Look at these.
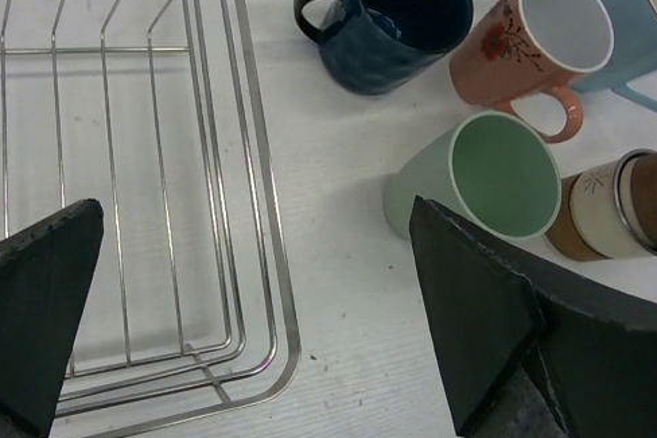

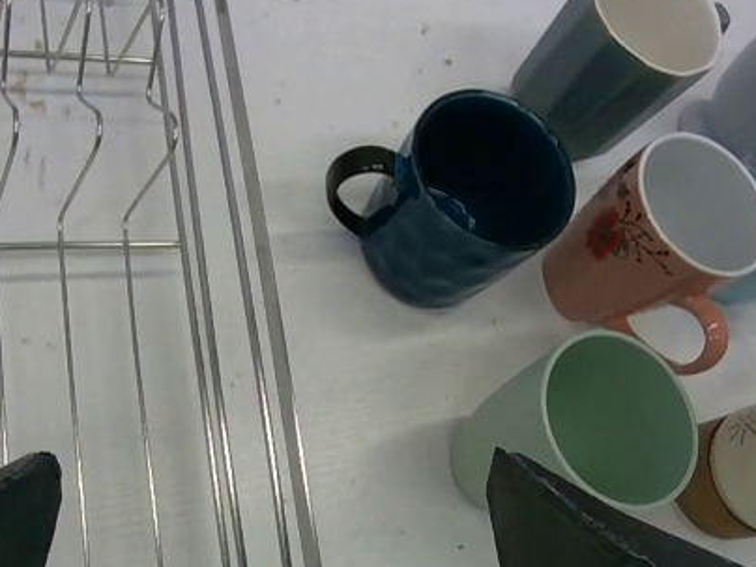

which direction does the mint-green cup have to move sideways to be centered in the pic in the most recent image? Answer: left
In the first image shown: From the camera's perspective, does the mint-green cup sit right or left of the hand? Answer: right
